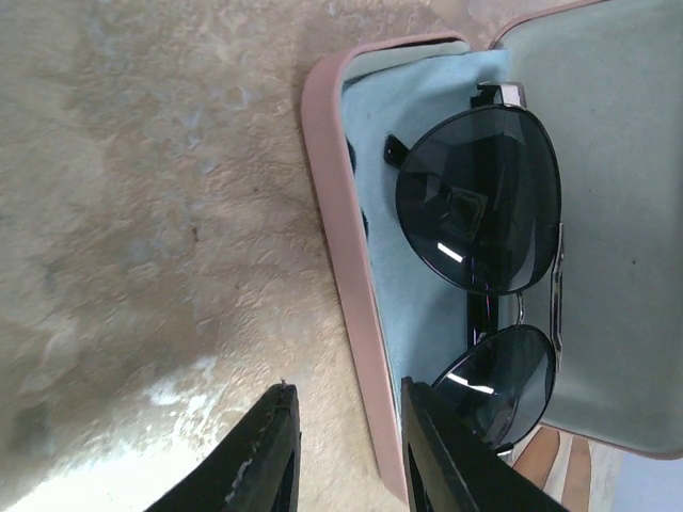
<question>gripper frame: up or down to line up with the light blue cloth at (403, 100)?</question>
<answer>Up.</answer>
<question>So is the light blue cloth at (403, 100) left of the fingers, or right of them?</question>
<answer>Right.</answer>
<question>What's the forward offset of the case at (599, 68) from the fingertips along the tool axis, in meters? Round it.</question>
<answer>0.07 m.</answer>
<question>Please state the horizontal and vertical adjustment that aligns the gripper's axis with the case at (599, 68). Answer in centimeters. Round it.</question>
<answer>Right: 8 cm, up: 7 cm.</answer>
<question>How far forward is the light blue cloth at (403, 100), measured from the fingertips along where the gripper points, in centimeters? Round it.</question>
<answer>6 cm.</answer>
